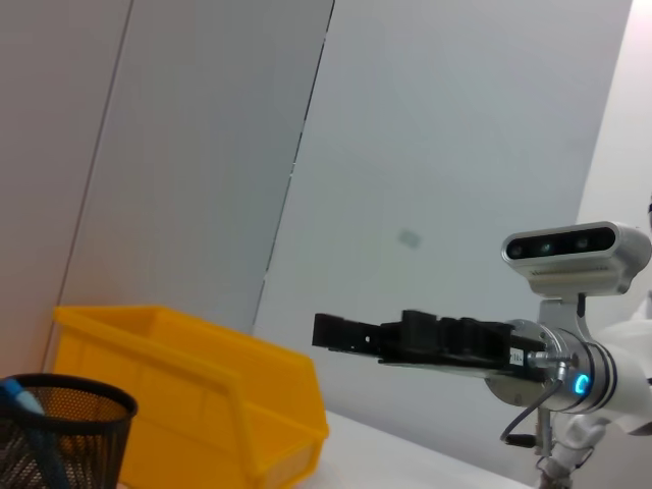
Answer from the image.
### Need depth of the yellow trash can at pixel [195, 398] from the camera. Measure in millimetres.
470 millimeters

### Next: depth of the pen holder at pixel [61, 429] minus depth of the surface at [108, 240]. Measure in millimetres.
-257 millimeters

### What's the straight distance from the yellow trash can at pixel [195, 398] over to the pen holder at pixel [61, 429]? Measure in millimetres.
142 millimeters

